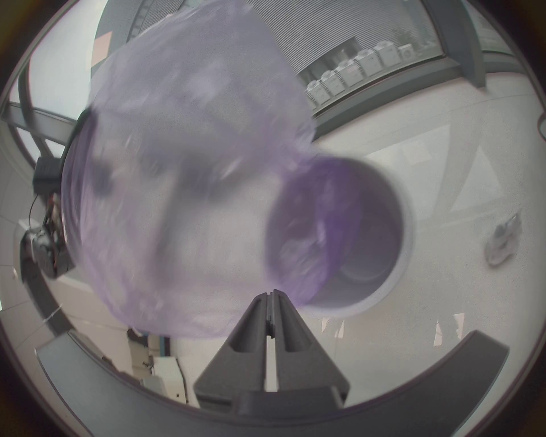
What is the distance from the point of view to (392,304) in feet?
0.762

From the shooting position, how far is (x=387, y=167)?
0.315m

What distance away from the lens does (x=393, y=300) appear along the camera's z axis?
23.3cm

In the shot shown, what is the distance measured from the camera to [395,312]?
220mm

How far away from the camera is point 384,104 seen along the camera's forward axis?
0.333 m
